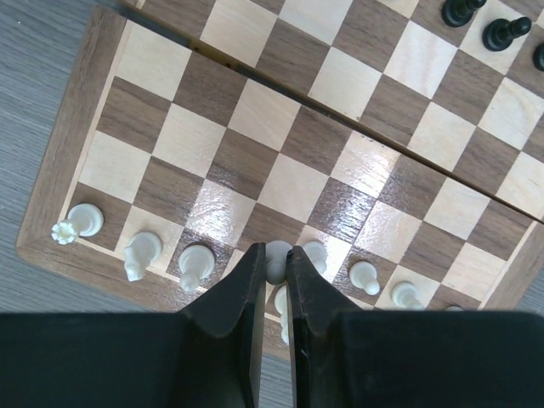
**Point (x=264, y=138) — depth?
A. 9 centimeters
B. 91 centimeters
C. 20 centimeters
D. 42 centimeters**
C.

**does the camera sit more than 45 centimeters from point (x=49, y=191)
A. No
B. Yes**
A.

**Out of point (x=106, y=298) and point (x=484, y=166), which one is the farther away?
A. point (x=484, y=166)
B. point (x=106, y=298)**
B.

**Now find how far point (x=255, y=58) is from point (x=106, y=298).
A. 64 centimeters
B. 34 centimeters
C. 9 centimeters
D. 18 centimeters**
D.

